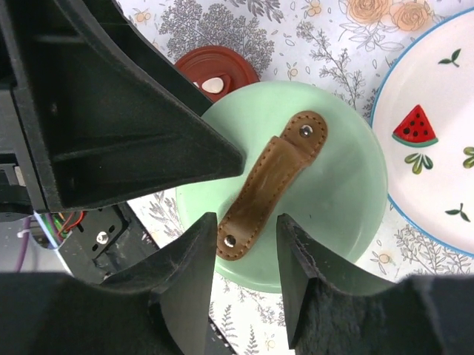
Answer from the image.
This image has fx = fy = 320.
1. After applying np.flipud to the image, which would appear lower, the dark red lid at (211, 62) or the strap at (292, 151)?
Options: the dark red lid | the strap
the dark red lid
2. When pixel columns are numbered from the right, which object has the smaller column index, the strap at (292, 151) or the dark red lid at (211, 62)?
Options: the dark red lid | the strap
the strap
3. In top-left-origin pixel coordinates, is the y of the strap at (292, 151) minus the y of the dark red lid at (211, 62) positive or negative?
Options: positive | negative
positive
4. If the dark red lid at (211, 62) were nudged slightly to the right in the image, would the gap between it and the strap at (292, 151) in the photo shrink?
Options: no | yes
yes
